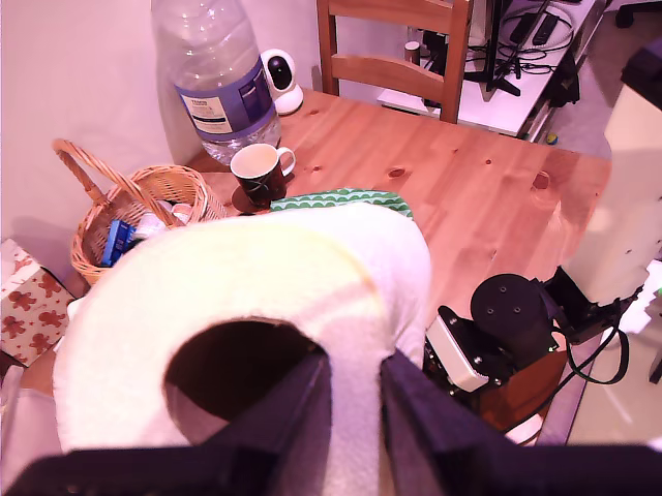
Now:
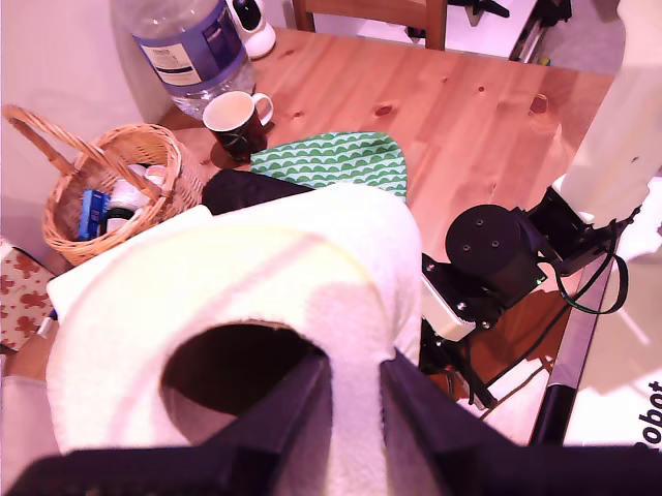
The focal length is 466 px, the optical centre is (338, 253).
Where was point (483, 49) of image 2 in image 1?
[494, 122]
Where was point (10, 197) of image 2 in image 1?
[43, 220]
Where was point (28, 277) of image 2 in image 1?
[49, 296]
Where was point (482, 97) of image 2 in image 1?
[489, 170]
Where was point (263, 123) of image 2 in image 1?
[284, 174]
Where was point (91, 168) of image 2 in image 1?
[121, 201]
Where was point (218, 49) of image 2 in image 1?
[251, 104]
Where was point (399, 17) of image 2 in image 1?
[418, 89]
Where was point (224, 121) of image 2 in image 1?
[250, 169]
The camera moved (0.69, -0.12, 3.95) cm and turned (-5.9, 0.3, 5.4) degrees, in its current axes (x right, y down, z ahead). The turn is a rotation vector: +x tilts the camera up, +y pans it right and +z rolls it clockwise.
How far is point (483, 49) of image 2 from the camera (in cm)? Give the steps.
Same point in image 1: (494, 122)
Lens distortion: small
Without the rotation = (494, 122) rotated by (5.9, -0.3, -5.4) degrees = (481, 54)
Parallax in y = 54 - 49 = 5 px, too small to triangulate
Depth by eye ≈ 128.3 cm
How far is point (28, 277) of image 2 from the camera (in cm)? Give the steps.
Same point in image 1: (49, 296)
Lens distortion: small
Without the rotation = (49, 296) rotated by (5.9, -0.3, -5.4) degrees = (51, 275)
Parallax in x = 51 - 28 = 23 px
Pixels from centre = 51 - 338 = -287 px
Depth = (focal length × move right - pixels from centre × move ahead) / parallax = (466 × 0.69 - (-287) × 3.95) / 23 = (321.54 - (-1133.65)) / 23 = 1455.19 / 23 = 63.3 cm
